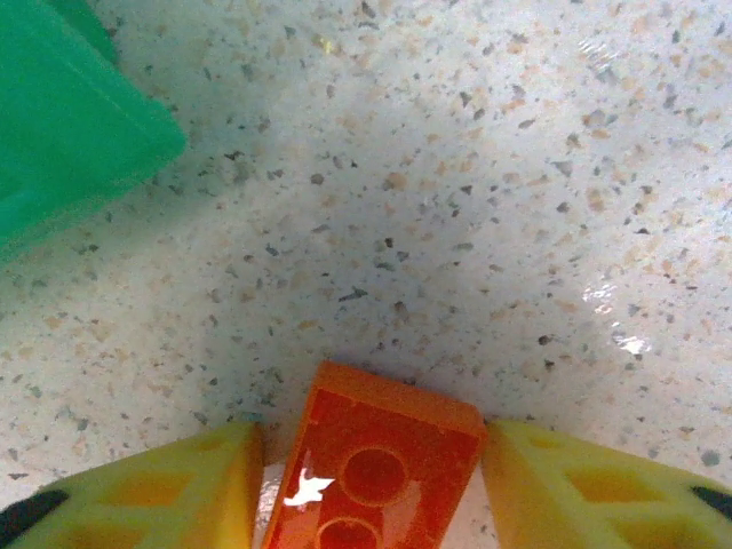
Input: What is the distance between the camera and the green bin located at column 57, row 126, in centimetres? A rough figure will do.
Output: 5 centimetres
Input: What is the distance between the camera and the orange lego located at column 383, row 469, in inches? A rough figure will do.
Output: 3 inches
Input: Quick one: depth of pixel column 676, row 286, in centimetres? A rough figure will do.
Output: 8 centimetres
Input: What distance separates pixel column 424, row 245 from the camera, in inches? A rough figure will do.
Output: 3 inches
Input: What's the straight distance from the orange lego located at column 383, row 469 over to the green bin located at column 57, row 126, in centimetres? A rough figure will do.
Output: 7 centimetres
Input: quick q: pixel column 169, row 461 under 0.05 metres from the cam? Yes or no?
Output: no
